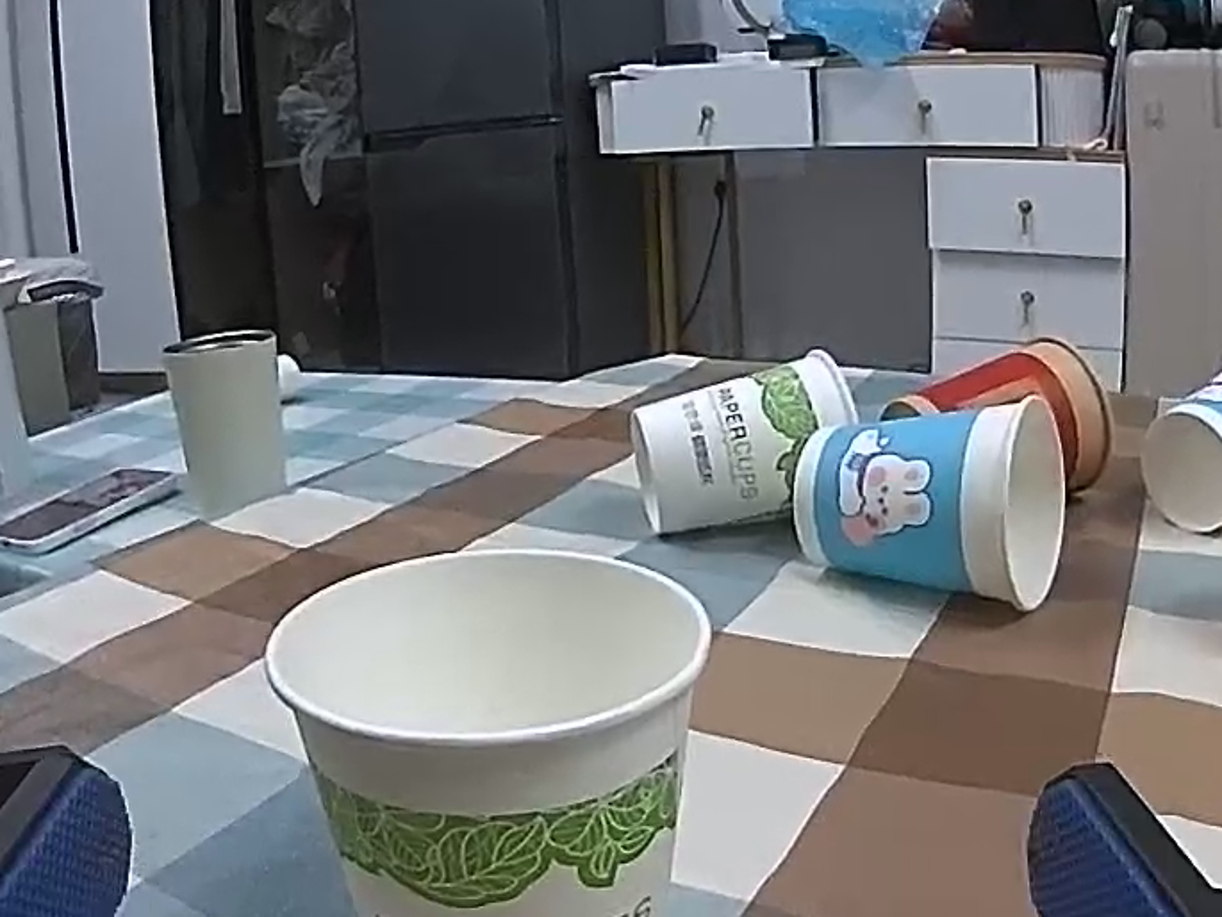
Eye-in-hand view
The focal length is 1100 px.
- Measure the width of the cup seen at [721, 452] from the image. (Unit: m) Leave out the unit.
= 0.057
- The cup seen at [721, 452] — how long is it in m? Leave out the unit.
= 0.090
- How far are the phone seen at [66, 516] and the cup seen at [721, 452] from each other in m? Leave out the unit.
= 0.594
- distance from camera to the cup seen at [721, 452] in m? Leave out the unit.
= 0.435
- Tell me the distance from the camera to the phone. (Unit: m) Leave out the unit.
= 0.805
